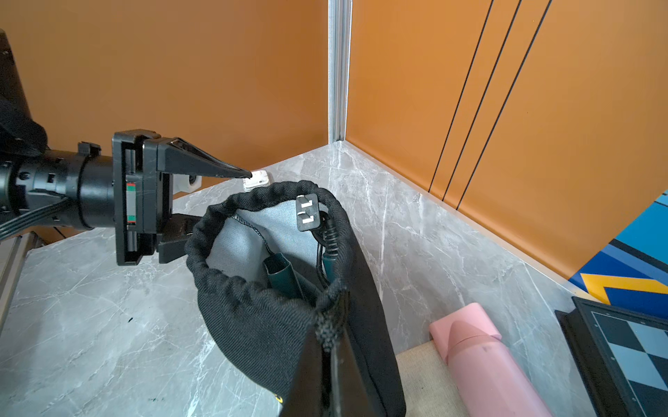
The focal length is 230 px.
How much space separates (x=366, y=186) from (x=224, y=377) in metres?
0.417

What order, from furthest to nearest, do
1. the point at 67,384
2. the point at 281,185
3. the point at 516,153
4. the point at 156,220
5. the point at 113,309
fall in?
1. the point at 516,153
2. the point at 113,309
3. the point at 67,384
4. the point at 156,220
5. the point at 281,185

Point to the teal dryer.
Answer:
(284,276)

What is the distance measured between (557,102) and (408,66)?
263mm

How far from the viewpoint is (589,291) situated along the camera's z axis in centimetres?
37.5

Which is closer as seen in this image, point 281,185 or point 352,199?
point 281,185

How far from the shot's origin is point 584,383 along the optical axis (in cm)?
27.4

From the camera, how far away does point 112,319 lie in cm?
32.8

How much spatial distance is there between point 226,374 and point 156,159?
0.803ft

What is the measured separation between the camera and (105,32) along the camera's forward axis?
38.3 cm

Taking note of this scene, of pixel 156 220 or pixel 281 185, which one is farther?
pixel 156 220

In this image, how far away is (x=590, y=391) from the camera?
0.266 metres

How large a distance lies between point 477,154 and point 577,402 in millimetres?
346

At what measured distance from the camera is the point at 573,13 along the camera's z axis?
0.947 feet

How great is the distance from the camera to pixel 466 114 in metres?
0.432

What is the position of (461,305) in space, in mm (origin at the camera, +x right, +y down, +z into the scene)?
(197, 139, 342)

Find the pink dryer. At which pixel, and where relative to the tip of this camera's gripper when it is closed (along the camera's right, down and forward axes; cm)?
(484, 364), offset (15.5, 9.7, 13.4)

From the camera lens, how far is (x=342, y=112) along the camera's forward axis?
707mm

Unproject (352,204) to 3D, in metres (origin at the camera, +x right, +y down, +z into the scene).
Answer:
(0.057, 0.001, 0.503)
